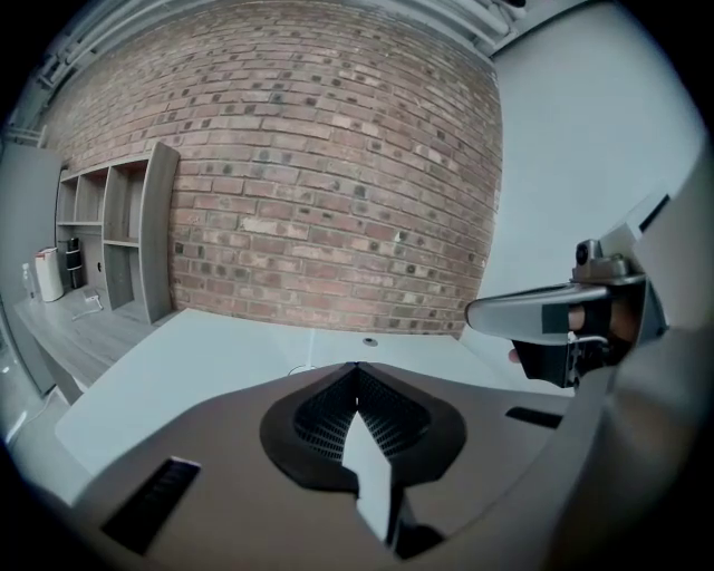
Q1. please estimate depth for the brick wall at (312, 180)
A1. The depth is 47.8 centimetres.

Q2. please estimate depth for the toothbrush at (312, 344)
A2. The depth is 52.9 centimetres.

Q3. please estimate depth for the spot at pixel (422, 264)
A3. The depth is 64.4 centimetres.

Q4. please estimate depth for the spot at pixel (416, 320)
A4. The depth is 71.6 centimetres.

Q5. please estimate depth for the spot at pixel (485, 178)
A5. The depth is 59.9 centimetres.

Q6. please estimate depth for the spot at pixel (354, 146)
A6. The depth is 47.0 centimetres.

